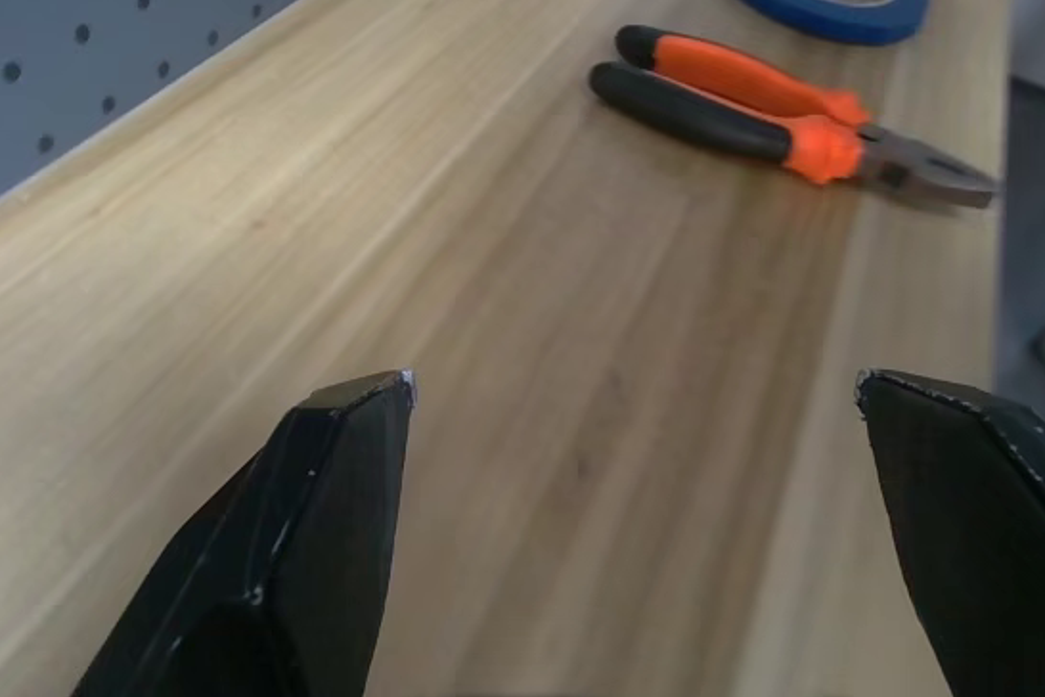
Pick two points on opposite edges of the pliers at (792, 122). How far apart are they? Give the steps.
Actual size: about 15.4 cm
Endpoints: (608, 61), (995, 190)
Size in the image = sqrt((995 - 608)^2 + (190 - 61)^2) = 408 px
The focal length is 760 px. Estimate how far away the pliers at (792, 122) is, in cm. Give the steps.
Distance = focal length * actual size / size in the image = 760 * 15.4 / 408 = 28.7 cm
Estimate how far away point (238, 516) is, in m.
0.067
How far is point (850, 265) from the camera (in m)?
0.269
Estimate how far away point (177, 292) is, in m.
0.211
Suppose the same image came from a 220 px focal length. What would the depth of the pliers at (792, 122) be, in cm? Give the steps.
Distance = focal length * actual size / size in the image = 220 * 15.4 / 408 = 8.3 cm
